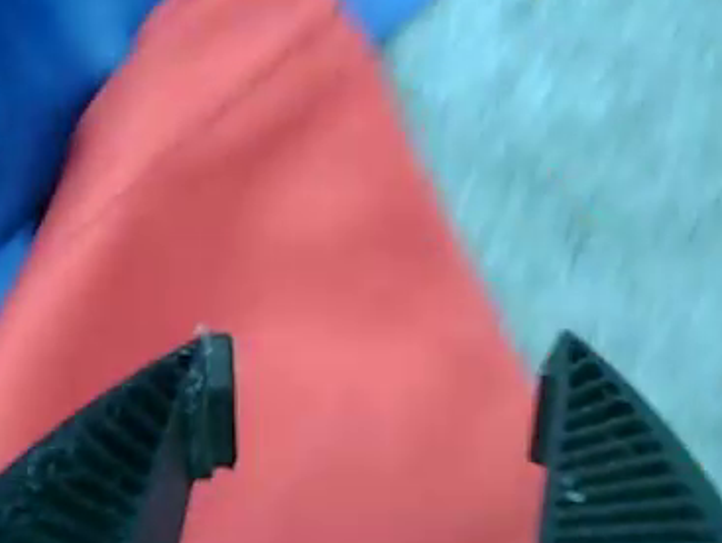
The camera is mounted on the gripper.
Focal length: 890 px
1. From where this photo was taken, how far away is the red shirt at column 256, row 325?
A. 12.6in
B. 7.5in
B.
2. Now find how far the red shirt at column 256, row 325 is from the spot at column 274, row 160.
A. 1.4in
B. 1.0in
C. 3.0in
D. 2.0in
A.
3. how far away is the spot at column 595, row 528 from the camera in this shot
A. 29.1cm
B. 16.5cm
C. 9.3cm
C.
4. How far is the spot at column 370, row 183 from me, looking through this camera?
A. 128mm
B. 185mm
B.
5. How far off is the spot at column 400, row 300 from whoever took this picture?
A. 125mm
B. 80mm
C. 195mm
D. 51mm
C.
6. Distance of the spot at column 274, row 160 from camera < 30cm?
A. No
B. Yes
B.
